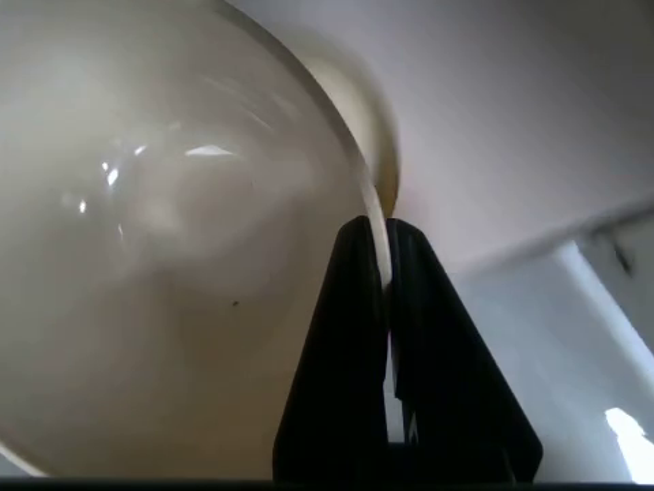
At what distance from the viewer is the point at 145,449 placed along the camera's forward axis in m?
0.160

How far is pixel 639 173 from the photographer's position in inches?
7.06

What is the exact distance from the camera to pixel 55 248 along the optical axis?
0.569 ft

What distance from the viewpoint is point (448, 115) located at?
21.2 centimetres

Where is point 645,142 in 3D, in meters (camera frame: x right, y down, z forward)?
(0.133, -0.043, 0.180)

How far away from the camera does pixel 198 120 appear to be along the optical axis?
16.4 cm

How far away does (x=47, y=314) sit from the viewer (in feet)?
0.558

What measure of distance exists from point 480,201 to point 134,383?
16.3cm

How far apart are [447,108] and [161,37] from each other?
0.435 feet

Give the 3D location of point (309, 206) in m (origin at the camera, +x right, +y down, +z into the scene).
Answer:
(-0.006, -0.014, 0.160)

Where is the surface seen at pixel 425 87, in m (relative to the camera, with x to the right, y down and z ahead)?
(0.049, -0.077, 0.217)

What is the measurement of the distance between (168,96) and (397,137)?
0.110m

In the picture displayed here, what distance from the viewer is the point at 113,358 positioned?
174 mm

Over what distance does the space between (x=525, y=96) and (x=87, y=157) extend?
0.185 metres

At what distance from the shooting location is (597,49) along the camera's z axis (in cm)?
19.1

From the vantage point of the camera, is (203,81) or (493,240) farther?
(493,240)

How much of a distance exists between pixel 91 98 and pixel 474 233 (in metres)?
0.161

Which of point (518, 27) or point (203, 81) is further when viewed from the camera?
point (518, 27)

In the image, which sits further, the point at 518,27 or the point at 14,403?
the point at 518,27

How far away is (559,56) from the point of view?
0.196 m

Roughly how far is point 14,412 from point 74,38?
0.122 meters
